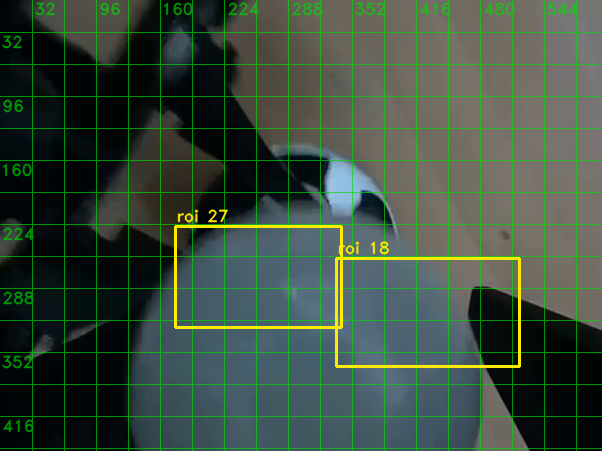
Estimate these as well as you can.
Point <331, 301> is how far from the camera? 6.6 cm
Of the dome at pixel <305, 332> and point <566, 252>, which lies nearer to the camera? the dome at pixel <305, 332>
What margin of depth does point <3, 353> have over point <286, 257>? 5.2 cm
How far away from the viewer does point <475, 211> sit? 20.4 cm
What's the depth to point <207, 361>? 6.5 cm
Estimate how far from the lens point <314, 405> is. 6.5 cm
